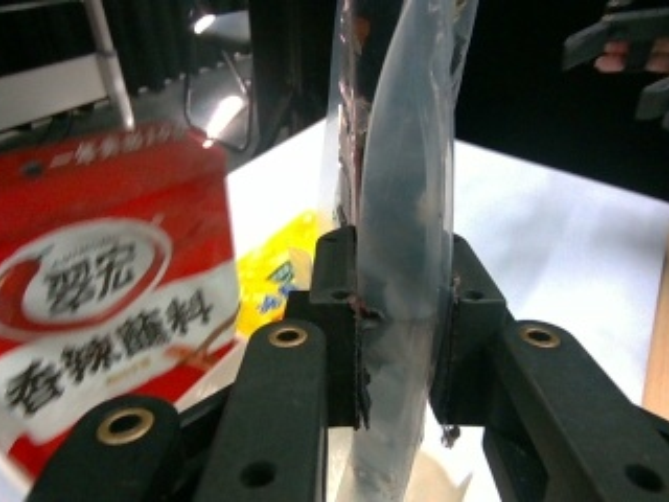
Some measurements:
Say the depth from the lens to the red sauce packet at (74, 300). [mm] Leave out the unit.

221

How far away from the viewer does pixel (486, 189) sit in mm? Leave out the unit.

586

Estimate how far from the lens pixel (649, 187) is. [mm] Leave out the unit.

927

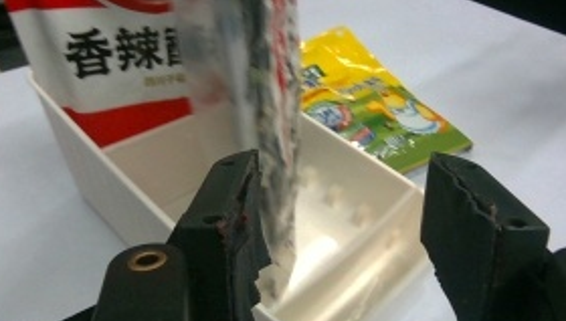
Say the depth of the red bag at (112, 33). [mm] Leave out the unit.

248

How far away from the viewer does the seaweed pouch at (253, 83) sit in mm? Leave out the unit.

157

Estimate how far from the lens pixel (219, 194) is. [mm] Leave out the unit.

86

